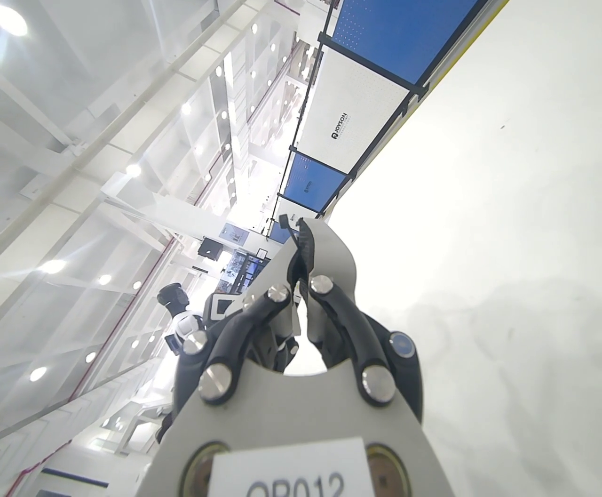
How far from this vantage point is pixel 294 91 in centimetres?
536.0

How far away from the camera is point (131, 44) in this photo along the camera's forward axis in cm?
288.7

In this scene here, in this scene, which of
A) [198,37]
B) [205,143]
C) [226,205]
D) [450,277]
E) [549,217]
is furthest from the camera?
[226,205]

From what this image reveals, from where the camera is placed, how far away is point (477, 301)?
150mm

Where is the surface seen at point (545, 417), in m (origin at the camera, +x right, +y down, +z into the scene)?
(0.108, 0.086, 0.097)

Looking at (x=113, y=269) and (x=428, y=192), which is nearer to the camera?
(x=428, y=192)

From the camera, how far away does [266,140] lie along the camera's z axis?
536.1 cm

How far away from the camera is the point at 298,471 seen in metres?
0.04

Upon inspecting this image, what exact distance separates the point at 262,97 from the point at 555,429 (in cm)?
636.7

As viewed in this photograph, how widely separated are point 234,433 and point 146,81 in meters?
4.76

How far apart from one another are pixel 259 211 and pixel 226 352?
5.58 metres

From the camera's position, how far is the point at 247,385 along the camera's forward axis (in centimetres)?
5.9

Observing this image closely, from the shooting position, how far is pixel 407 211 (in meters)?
0.29

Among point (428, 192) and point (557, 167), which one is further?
point (428, 192)

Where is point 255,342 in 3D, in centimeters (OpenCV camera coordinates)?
(-2.2, 3.9, 7.5)

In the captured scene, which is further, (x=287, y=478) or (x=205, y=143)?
(x=205, y=143)

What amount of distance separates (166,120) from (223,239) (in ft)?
6.68

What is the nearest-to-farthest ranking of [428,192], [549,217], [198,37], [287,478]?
[287,478], [549,217], [428,192], [198,37]

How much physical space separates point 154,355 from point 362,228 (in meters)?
6.37

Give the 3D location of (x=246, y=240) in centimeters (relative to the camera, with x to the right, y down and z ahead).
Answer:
(-128.7, 12.5, 387.6)

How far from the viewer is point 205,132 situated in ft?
14.01

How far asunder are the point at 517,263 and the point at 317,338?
13.9 cm

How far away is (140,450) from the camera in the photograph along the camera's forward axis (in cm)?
378.7
